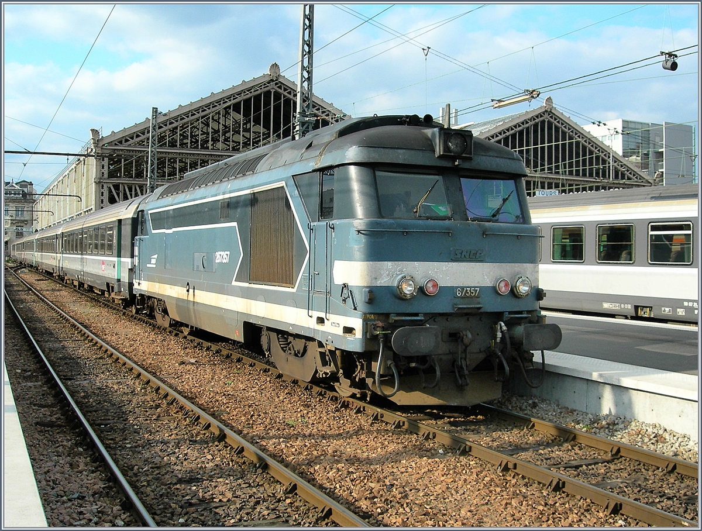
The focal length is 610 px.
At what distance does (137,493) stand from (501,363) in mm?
4516

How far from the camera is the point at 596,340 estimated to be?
441 inches

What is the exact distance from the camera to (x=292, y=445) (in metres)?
6.83

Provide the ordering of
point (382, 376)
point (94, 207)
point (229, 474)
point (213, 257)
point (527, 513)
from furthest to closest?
point (94, 207) > point (213, 257) > point (382, 376) > point (229, 474) > point (527, 513)

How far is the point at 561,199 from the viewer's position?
55.7ft

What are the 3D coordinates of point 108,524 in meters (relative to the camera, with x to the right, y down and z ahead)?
(-2.02, 2.17, 5.06)

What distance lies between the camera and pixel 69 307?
2289 centimetres

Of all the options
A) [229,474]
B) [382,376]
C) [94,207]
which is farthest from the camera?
[94,207]

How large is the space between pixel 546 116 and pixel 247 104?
68.1ft

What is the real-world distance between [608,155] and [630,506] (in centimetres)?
4534

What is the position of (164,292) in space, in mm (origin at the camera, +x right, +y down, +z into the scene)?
(-4452, 634, 14445)

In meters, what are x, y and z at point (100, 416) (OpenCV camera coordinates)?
(-3.39, 2.05, 8.21)

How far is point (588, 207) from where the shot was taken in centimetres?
1600

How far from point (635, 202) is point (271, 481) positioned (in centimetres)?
1240

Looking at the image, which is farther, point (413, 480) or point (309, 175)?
point (309, 175)

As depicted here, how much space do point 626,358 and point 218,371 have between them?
6.87 metres

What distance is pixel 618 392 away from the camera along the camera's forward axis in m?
7.75

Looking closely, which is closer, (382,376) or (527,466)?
(527,466)

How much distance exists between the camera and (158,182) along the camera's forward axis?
36812 millimetres

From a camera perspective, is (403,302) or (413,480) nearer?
(413,480)

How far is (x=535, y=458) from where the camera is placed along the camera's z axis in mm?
6410

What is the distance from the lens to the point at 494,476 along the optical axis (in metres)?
5.86

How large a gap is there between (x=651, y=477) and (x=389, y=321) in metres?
3.05
